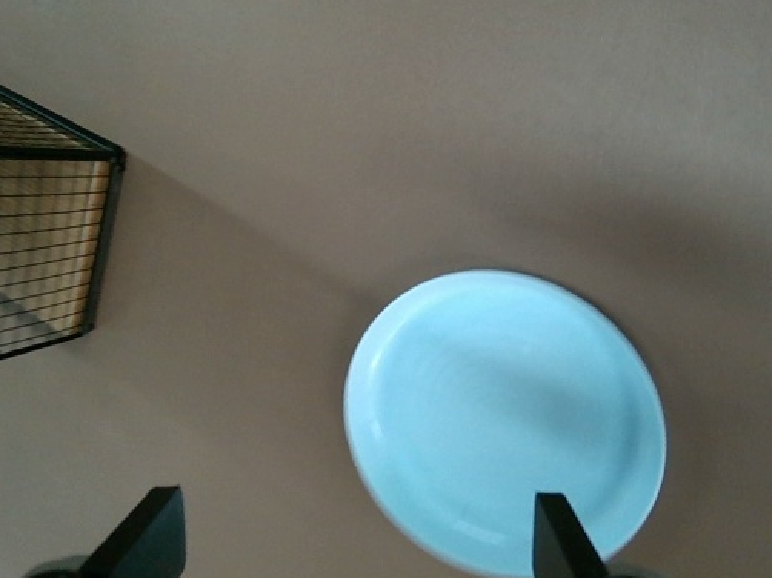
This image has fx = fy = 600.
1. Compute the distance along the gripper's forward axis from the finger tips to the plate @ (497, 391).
Approximately 18.0 cm
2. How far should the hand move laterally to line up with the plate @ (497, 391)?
6.7 cm right
